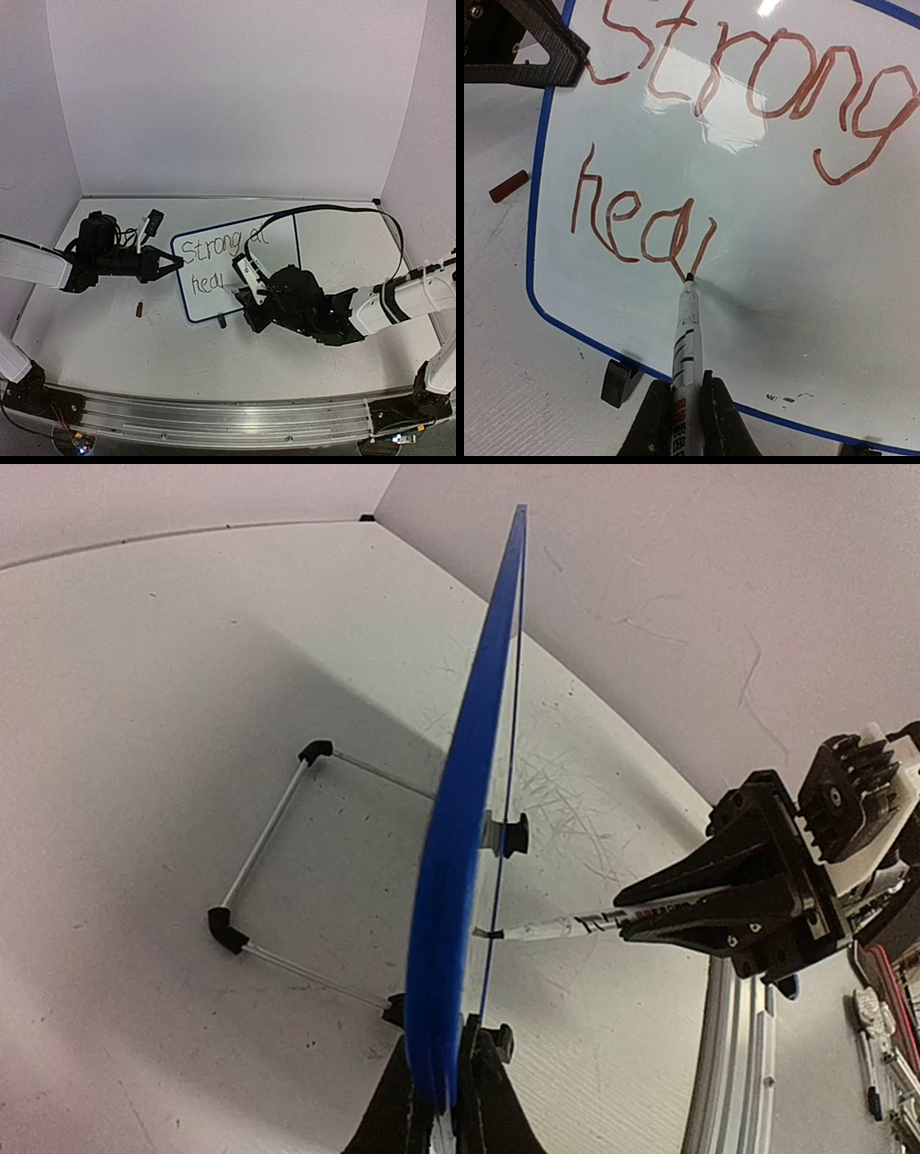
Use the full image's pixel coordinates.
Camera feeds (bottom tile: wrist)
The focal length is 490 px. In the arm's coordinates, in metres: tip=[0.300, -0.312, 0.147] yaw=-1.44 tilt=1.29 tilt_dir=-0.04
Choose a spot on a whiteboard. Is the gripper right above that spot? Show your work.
Whiteboard: pixel (457, 898)
Spot straight below the gripper: (291, 1116)
Offset right in the image ≈ -0.027 m (measured parallel to the ground, though from here the point appears right of the landing spot)
Offset up in the image ≈ 0.001 m
Image right, in the arm's axes = (cos(yaw), sin(yaw)) = (cos(-1.44), sin(-1.44)) = (0.130, -0.991)
Image up, in the arm's axes = (-sin(yaw), cos(yaw)) = (0.991, 0.130)
Move = offset right × image right + offset up × image up = -0.027 × (0.130, -0.991) + 0.001 × (0.991, 0.130) = (-0.003, 0.027) m
Goal = tip + move = (0.300, -0.312) + (-0.003, 0.027) = (0.297, -0.285) m
Distance to move = √((-0.003)² + 0.027²) = 0.027 m
Lined up (within 0.02 m)? 0.027 ≥ 0.02, so no
